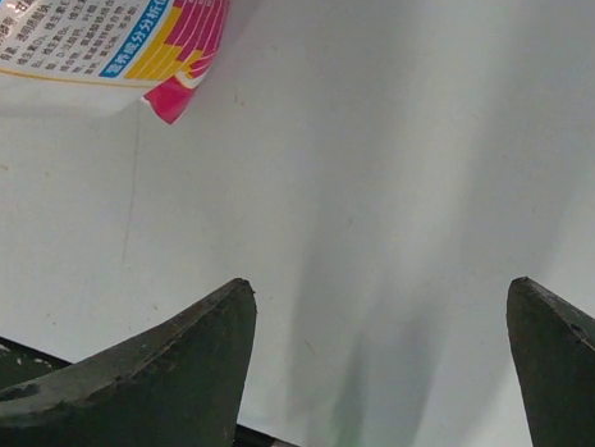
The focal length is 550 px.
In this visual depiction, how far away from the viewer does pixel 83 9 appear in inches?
8.30

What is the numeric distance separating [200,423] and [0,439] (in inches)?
2.22

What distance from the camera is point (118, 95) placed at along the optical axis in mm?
272

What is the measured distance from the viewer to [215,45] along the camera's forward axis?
280 mm

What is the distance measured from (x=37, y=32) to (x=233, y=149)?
158 mm

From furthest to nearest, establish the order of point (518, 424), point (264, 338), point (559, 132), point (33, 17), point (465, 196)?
point (264, 338) > point (518, 424) > point (465, 196) > point (559, 132) > point (33, 17)

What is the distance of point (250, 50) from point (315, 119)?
2.24 inches

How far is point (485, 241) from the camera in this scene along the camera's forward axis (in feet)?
1.029

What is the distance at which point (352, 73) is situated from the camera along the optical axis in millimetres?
318

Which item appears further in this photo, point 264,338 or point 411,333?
point 264,338

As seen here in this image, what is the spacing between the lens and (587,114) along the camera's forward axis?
276mm

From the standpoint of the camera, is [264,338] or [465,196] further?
[264,338]

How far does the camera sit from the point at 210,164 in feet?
1.202

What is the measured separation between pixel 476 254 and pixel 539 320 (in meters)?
0.214

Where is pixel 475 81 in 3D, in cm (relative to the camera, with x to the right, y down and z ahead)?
(9.8, -7.9, 29.4)

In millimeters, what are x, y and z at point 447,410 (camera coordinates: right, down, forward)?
(98, 123, 351)

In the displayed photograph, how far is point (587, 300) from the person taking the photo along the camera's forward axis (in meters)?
0.300

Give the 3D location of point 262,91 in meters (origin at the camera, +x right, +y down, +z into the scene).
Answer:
(-0.020, -0.080, 0.341)

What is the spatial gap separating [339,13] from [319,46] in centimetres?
2.2

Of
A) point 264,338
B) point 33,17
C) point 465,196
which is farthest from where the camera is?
point 264,338

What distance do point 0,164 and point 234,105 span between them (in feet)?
0.626

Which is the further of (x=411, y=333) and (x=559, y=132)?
(x=411, y=333)

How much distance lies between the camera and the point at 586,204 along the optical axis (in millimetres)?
287
